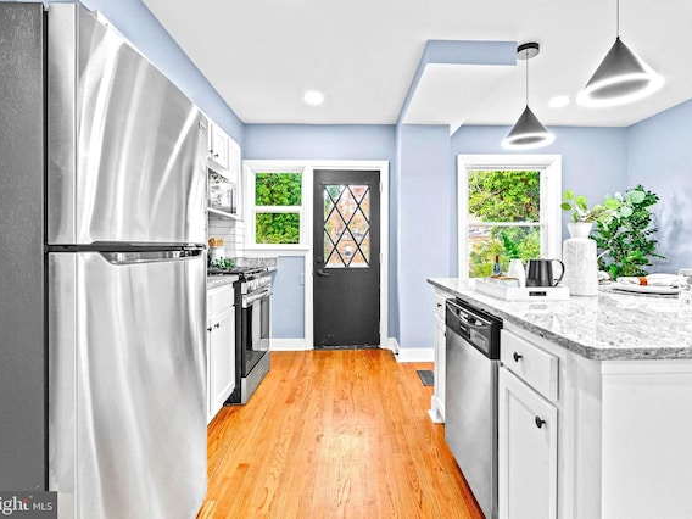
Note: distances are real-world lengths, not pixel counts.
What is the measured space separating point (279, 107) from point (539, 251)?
340 centimetres

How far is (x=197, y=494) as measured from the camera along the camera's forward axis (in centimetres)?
174

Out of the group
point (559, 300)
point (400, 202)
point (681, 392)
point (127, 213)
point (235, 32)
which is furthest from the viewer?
point (400, 202)

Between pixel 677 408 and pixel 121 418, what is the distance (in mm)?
1394

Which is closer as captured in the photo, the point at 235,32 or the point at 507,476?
the point at 507,476

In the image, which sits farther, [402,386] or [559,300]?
[402,386]

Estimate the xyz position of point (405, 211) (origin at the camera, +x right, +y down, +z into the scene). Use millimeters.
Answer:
(615, -498, 4506)

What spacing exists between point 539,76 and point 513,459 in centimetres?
331

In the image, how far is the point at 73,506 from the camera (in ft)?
3.55

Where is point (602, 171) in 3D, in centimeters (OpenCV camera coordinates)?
(303, -104, 505)

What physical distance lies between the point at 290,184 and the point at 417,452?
3433mm

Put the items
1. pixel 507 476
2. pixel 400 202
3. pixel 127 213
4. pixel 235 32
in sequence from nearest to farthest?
pixel 127 213
pixel 507 476
pixel 235 32
pixel 400 202

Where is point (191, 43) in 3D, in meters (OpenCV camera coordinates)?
(-1.06, -1.50, 3.07)

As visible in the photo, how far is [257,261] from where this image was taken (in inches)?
186

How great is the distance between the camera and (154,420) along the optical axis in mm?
1375

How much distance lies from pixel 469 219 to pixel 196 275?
13.3ft

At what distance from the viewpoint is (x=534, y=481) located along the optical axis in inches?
50.1

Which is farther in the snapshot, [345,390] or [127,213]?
[345,390]

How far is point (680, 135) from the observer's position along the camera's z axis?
426 centimetres

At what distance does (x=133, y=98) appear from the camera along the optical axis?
124 centimetres

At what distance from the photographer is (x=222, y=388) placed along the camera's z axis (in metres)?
2.95

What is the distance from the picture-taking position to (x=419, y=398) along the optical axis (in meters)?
3.32

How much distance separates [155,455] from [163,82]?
3.82 ft
